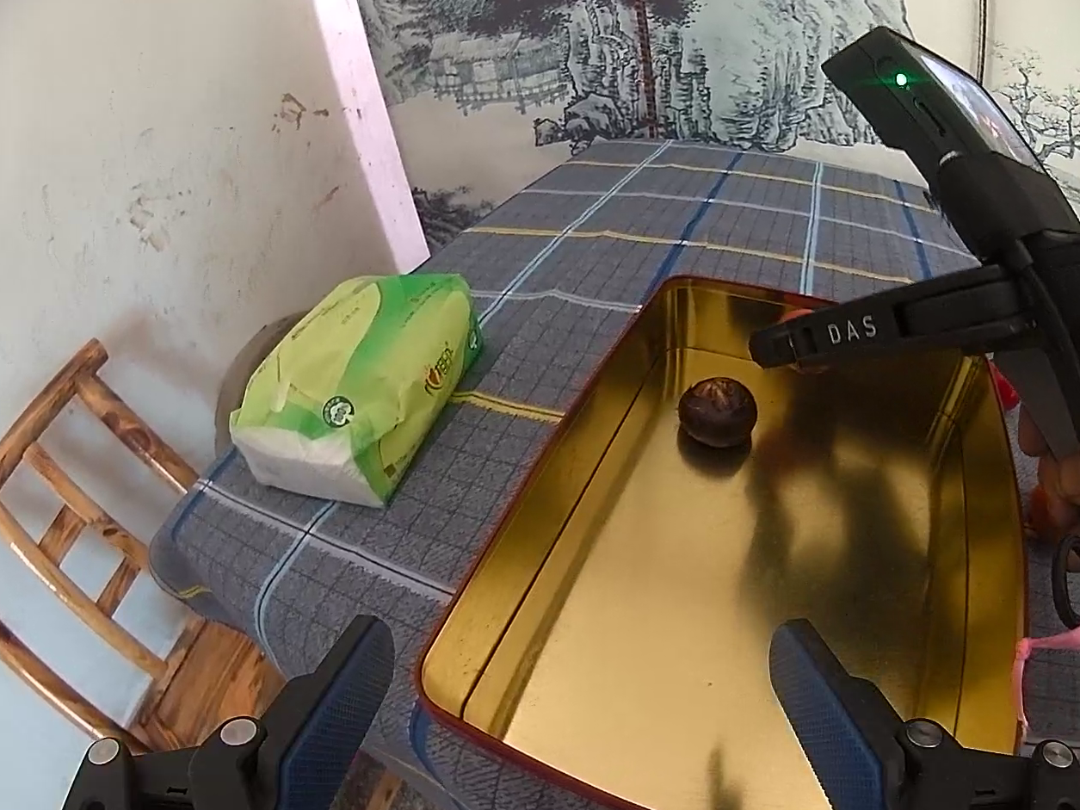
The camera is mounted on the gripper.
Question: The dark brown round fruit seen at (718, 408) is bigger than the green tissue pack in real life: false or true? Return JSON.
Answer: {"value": "false"}

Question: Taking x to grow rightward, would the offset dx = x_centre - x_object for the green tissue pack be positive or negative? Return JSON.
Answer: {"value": "positive"}

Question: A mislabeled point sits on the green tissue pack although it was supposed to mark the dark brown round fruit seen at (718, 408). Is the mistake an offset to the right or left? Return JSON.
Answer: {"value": "left"}

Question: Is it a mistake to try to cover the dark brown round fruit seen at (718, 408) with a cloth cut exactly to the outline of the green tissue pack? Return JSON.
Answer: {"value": "no"}

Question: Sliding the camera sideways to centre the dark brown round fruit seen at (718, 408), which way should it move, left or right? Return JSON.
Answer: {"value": "right"}

